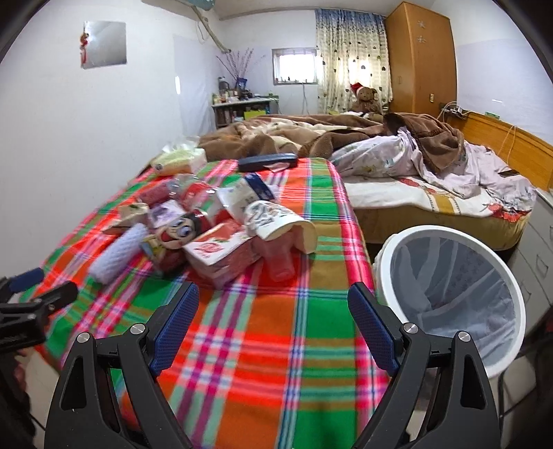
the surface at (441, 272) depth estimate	27 centimeters
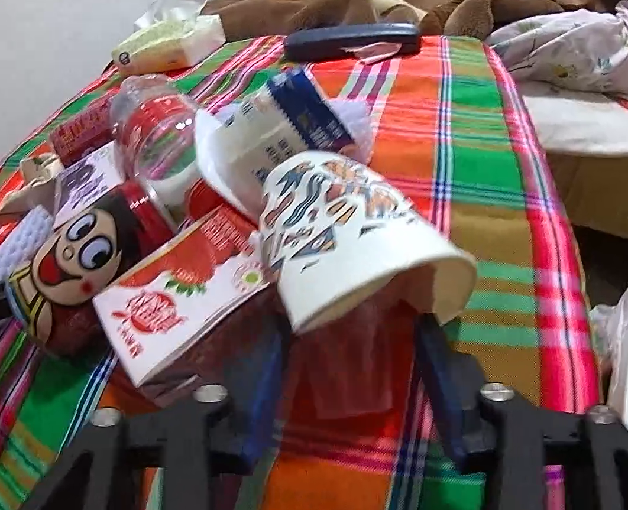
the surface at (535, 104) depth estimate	45 centimeters
